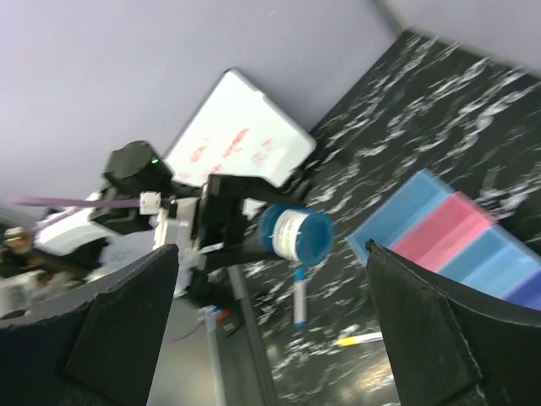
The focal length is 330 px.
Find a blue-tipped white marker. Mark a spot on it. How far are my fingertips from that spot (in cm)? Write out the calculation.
Where the fingertips would meet: pixel (269, 249), depth ≈ 14.9 cm
Blue-tipped white marker: pixel (299, 289), depth ≈ 70.3 cm
Forward = object depth - fingertip depth = 70.3 - 14.9 = 55.4 cm
Right of the fingertips ≈ 5.7 cm
Down from the fingertips ≈ 15.7 cm
Distance = √(forward² + right² + down²) = √(55.4² + 5.7² + 15.7²) = 57.9 cm
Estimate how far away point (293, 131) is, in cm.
82.8
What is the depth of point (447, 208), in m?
0.516
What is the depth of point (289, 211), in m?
0.396
